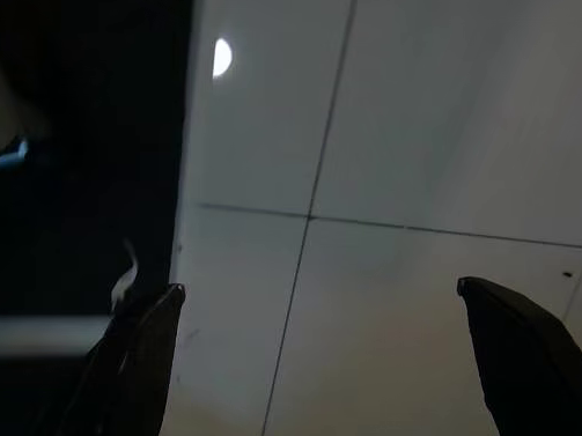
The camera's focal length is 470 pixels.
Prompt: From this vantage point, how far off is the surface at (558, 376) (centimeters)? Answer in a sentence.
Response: Its depth is about 7.2 cm.

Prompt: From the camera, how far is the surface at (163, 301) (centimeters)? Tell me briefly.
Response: Approximately 9.6 cm.

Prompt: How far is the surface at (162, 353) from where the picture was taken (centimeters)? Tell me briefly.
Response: Close to 9.3 cm.

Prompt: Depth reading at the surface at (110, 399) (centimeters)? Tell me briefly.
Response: Estimated at 6.8 cm.

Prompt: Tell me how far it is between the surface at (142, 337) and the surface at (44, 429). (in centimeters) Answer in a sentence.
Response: It comes to 2.2 cm.

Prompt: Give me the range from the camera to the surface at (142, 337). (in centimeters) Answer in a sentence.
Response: That's 8.2 cm.

